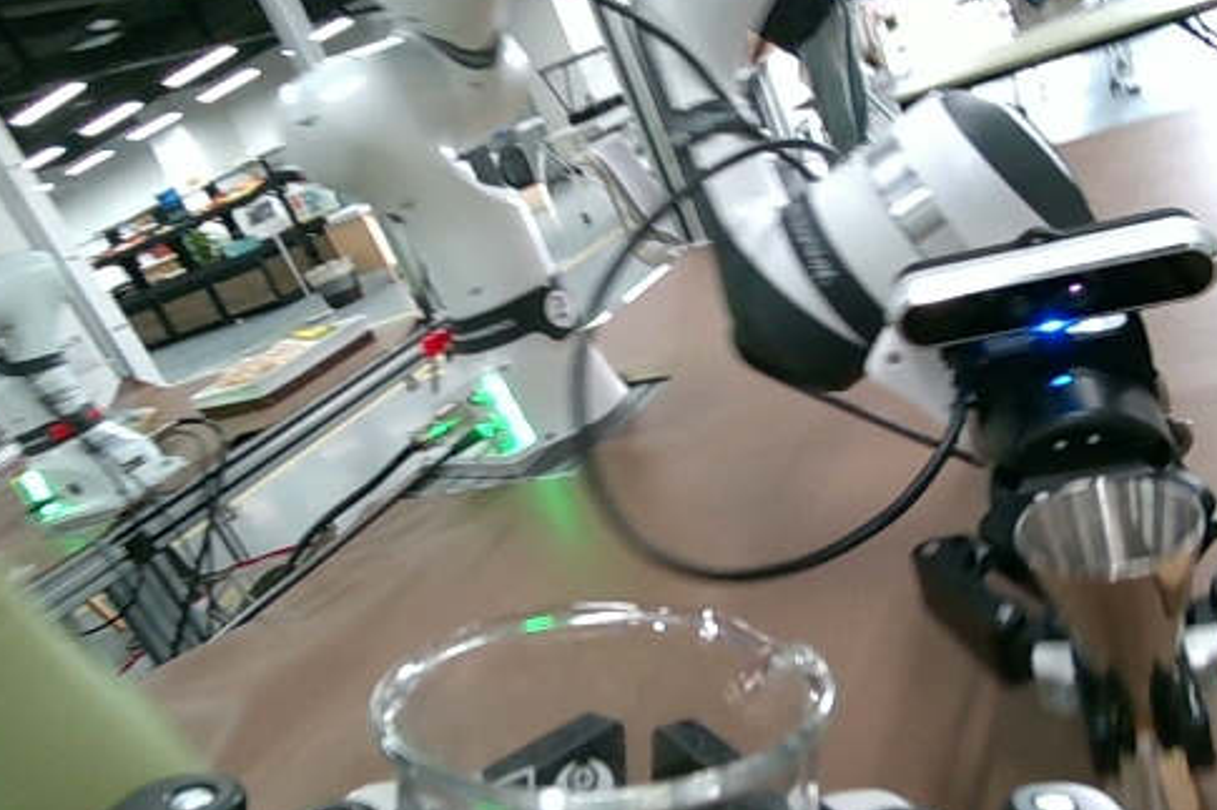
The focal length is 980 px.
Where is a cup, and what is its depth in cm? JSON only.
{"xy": [611, 803], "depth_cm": 10.3}
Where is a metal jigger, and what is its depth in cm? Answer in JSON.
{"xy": [1112, 545], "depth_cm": 26.1}
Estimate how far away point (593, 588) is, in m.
0.660
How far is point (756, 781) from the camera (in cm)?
10.9
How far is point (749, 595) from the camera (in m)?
0.581
